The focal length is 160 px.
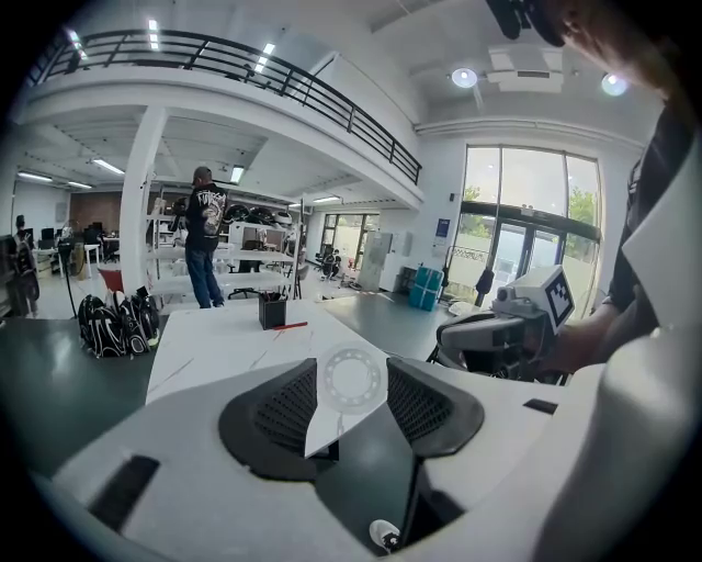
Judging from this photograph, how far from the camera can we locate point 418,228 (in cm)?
435.1

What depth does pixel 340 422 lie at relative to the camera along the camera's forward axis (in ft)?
0.959

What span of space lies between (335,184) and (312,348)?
13.783 ft

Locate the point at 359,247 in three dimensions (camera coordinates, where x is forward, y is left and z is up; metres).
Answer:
(5.991, -0.321, 1.144)

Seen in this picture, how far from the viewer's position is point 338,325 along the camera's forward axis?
72.3 centimetres

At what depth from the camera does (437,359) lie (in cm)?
111.8

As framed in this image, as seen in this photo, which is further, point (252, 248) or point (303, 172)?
point (303, 172)

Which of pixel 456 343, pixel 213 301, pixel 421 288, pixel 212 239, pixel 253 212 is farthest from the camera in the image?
pixel 421 288

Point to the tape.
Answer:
(352,355)

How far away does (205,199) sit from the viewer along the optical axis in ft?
3.801

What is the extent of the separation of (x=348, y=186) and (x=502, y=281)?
14.974 feet

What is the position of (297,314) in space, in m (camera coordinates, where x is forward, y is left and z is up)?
(0.756, 0.249, -0.170)

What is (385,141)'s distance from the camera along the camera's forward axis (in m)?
2.973

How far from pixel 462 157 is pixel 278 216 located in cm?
478.7

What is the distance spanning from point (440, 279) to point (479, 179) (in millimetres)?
2957

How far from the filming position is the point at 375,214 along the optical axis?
5.499 metres

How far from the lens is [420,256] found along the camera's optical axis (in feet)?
14.248

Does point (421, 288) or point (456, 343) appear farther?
point (421, 288)
